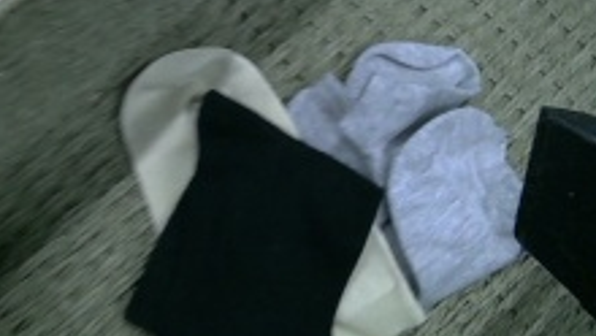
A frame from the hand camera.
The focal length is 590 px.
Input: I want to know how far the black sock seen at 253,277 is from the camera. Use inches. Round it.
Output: 10 in
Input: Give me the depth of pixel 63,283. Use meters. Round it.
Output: 0.26 m
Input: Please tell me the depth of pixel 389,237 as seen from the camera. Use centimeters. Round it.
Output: 27 cm
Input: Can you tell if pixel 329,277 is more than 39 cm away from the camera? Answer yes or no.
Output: No
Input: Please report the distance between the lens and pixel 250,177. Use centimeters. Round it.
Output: 26 cm
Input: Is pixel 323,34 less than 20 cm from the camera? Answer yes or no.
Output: No
